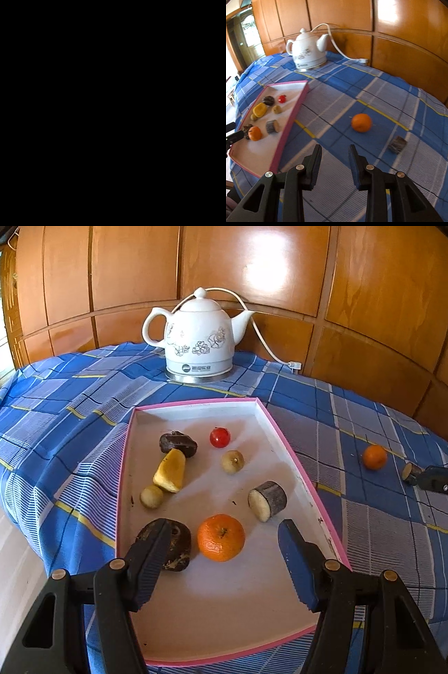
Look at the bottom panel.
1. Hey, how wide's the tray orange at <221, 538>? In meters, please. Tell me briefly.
0.039 m or so.
